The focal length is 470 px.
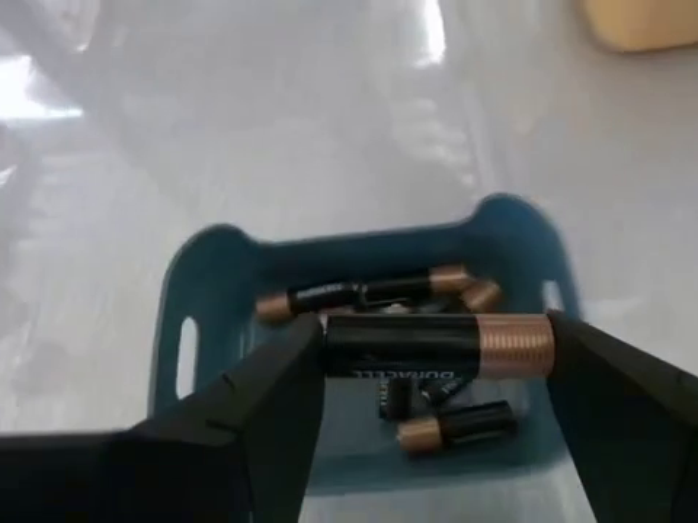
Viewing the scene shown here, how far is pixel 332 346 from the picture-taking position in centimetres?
10.0

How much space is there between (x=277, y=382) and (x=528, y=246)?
0.481ft

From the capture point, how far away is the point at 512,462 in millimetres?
190

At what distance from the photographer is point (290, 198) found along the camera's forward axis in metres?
0.271

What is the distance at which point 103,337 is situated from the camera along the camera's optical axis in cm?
25.4

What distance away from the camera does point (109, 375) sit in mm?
245

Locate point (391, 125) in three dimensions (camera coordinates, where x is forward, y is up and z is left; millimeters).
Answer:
(281, 81, -26)

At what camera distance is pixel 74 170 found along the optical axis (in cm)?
30.2

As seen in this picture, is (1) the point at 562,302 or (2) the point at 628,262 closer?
(1) the point at 562,302

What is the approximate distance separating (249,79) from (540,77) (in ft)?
0.606

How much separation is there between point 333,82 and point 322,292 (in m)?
0.149

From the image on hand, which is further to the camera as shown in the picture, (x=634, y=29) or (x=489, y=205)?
(x=634, y=29)

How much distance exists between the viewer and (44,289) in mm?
271

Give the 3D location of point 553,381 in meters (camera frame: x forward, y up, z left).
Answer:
(0.093, -0.025, -0.042)

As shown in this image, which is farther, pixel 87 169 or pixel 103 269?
pixel 87 169

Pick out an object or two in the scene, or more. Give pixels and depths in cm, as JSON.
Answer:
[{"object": "dark teal tray", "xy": [217, 292], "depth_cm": 21.4}]

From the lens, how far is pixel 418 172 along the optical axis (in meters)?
0.265
